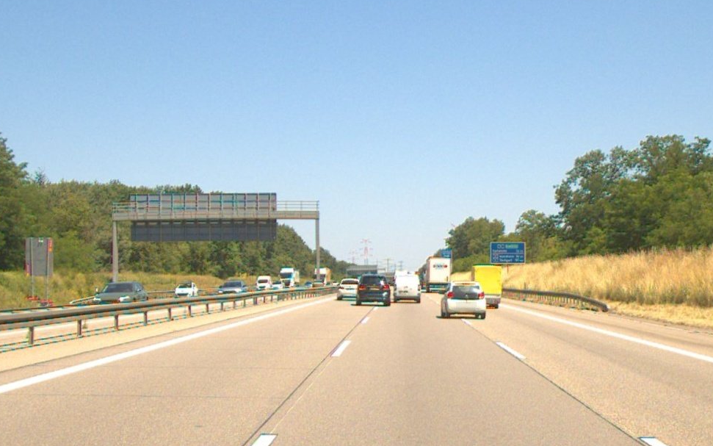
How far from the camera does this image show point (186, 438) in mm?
11111

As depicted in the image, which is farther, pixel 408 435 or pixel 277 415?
pixel 277 415

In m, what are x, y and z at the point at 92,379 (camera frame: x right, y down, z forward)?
(-3.83, 2.18, 17.45)

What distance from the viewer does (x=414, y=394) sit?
50.0ft

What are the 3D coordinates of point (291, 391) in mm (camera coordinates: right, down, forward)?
(-853, 2116, 15577)

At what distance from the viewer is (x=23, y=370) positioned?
1883 cm

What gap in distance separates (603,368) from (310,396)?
6.63 metres

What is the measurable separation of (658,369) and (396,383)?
5.27 metres

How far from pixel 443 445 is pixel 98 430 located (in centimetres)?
342

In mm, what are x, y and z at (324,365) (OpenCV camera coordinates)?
(-543, 2332, 20285)

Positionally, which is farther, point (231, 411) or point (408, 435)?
point (231, 411)

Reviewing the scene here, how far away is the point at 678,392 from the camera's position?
15.9 m

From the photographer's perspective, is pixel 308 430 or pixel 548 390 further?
pixel 548 390

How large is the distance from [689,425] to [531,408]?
2.12 meters

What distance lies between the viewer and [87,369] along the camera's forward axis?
19.0 metres

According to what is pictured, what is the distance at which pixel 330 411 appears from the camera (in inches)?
531

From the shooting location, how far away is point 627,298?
61.3 m

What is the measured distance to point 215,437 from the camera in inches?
439

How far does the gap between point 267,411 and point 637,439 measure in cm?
433

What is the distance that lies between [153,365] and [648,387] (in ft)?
27.5

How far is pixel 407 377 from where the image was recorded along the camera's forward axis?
17942mm

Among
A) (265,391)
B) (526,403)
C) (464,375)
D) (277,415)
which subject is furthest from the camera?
(464,375)

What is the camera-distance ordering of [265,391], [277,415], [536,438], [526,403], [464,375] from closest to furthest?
[536,438] < [277,415] < [526,403] < [265,391] < [464,375]
